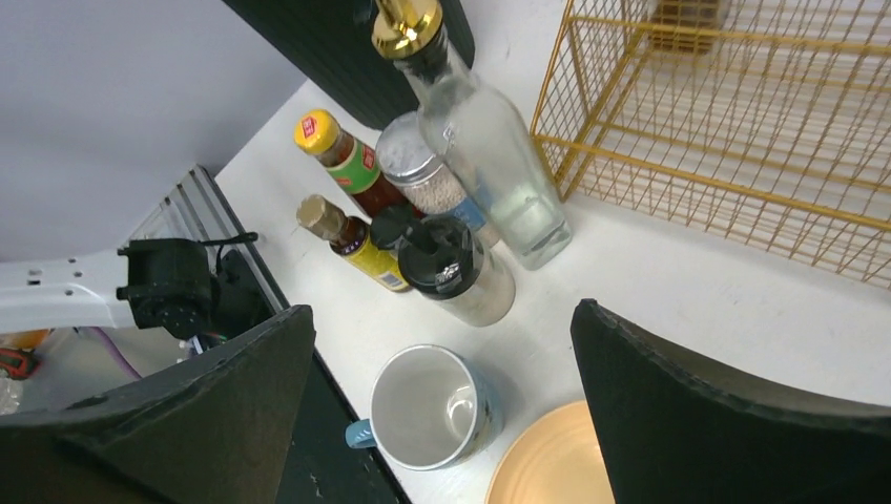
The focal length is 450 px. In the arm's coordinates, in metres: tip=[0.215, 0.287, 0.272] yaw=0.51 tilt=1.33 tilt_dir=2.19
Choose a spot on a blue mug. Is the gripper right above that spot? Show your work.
Blue mug: pixel (434, 422)
Spot straight below the gripper: (579, 398)
Gap right in the image ≈ -0.111 m
Gap up in the image ≈ -0.017 m
Image right, in the arm's axes = (cos(yaw), sin(yaw)) = (cos(0.51), sin(0.51)) = (0.873, 0.488)
Image up, in the arm's axes = (-sin(yaw), cos(yaw)) = (-0.488, 0.873)
Move = gap right × image right + gap up × image up = -0.111 × (0.873, 0.488) + (-0.017) × (-0.488, 0.873) = (-0.089, -0.069) m
Target = tip + move = (0.215, 0.287) + (-0.089, -0.069) = (0.126, 0.218) m
Distance to move = √((-0.089)² + (-0.069)²) = 0.113 m
Lined up (within 0.02 m)? 0.113 ≥ 0.02, so no
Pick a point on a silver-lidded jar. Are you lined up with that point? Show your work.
Silver-lidded jar: pixel (416, 170)
Spot straight below the gripper: (579, 398)
Gap right in the image ≈ -0.070 m
Gap up in the image ≈ 0.143 m
Image right, in the arm's axes = (cos(yaw), sin(yaw)) = (cos(0.51), sin(0.51)) = (0.873, 0.488)
Image up, in the arm's axes = (-sin(yaw), cos(yaw)) = (-0.488, 0.873)
Move = gap right × image right + gap up × image up = -0.070 × (0.873, 0.488) + 0.143 × (-0.488, 0.873) = (-0.131, 0.091) m
Target = tip + move = (0.215, 0.287) + (-0.131, 0.091) = (0.084, 0.378) m
Distance to move = √((-0.131)² + 0.091²) = 0.160 m
Lined up (within 0.02 m)? 0.160 ≥ 0.02, so no
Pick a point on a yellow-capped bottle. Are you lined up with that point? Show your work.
Yellow-capped bottle: pixel (342, 230)
Spot straight below the gripper: (579, 398)
Gap right in the image ≈ -0.147 m
Gap up in the image ≈ 0.121 m
Image right, in the arm's axes = (cos(yaw), sin(yaw)) = (cos(0.51), sin(0.51)) = (0.873, 0.488)
Image up, in the arm's axes = (-sin(yaw), cos(yaw)) = (-0.488, 0.873)
Move = gap right × image right + gap up × image up = -0.147 × (0.873, 0.488) + 0.121 × (-0.488, 0.873) = (-0.187, 0.034) m
Target = tip + move = (0.215, 0.287) + (-0.187, 0.034) = (0.028, 0.321) m
Distance to move = √((-0.187)² + 0.034²) = 0.190 m
Lined up (within 0.02 m)? 0.190 ≥ 0.02, so no
